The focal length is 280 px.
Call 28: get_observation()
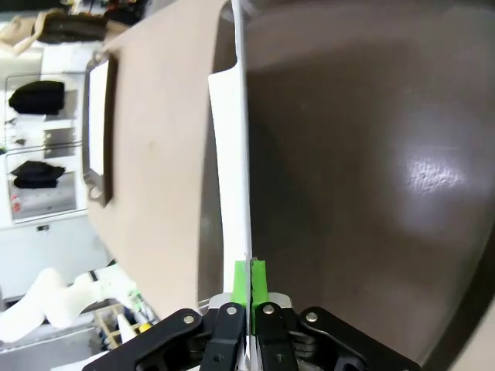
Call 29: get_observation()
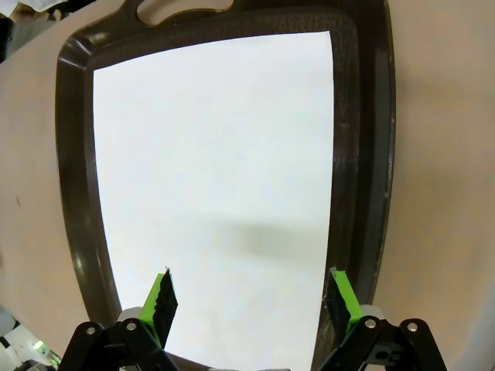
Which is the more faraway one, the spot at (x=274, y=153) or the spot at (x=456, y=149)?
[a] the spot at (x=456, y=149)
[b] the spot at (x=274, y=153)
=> b
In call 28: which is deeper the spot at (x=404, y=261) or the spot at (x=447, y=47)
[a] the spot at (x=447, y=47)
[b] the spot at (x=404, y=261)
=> b
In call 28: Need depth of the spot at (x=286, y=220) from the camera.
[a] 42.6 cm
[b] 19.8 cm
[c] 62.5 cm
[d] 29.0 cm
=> d
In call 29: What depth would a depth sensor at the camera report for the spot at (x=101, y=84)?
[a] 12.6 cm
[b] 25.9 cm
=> b
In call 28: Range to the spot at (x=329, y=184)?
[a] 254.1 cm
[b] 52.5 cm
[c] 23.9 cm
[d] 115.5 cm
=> c
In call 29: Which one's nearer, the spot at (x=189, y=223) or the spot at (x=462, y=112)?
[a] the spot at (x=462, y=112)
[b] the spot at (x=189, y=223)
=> a
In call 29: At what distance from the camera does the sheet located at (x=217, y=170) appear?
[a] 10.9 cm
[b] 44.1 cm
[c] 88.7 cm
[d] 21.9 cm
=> d
